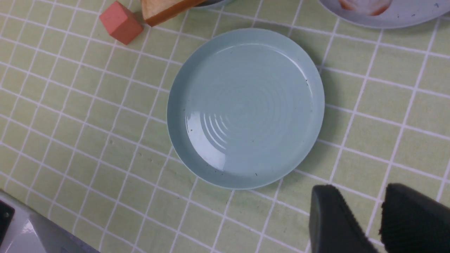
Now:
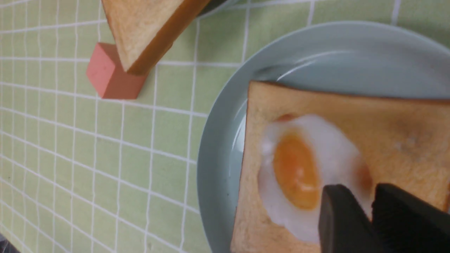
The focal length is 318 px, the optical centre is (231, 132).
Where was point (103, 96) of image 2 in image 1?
[110, 33]
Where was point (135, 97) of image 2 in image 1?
[127, 43]
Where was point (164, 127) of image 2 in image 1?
[145, 66]
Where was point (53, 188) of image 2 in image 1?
[16, 100]
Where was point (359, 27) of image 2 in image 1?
[272, 34]
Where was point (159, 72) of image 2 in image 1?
[151, 32]
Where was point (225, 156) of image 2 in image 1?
[186, 87]
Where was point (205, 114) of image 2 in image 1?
[179, 63]
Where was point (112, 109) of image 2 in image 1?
[103, 48]
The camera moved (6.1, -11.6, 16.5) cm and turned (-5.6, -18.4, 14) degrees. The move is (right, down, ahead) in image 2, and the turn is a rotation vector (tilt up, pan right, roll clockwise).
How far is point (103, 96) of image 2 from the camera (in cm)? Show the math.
Same point in image 1: (110, 33)
Lens distortion: small
With the camera's turn undone = (110, 33) rotated by (5.6, 18.4, -14) degrees = (192, 26)
Disparity in x = 192 - 103 = 89 px
Pixels from centre = 192 - 231 = -39 px
Depth = (focal length * move right - pixels from centre * move ahead) / disparity = (318 * 6.1 - (-39) * 16.5) / 89 = (1939.8 - (-643.5)) / 89 = 2583.3 / 89 = 29.0 cm
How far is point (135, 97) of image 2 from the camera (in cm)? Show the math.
Same point in image 1: (127, 43)
Lens distortion: small
With the camera's turn undone = (127, 43) rotated by (5.6, 18.4, -14) degrees = (209, 30)
Disparity in x = 209 - 135 = 74 px
Pixels from centre = 209 - 231 = -22 px
Depth = (focal length * move right - pixels from centre * move ahead) / disparity = (318 * 6.1 - (-22) * 16.5) / 74 = (1939.8 - (-363)) / 74 = 2302.8 / 74 = 31.1 cm
